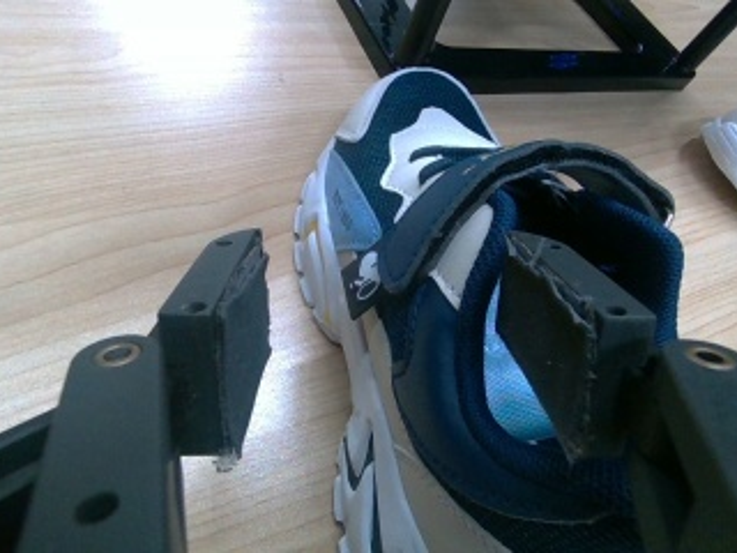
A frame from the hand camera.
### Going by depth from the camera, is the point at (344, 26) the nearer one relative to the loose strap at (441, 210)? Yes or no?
No.

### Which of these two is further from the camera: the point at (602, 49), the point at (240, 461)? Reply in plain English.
Looks like the point at (602, 49).

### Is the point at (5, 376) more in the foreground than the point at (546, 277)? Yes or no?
No.

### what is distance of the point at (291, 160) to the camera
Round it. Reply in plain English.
Looks like 23 centimetres.

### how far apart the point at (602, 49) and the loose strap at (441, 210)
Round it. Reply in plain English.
They're about 36 centimetres apart.

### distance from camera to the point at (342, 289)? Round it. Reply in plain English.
About 16 centimetres.

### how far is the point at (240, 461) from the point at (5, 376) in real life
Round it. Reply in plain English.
~8 centimetres

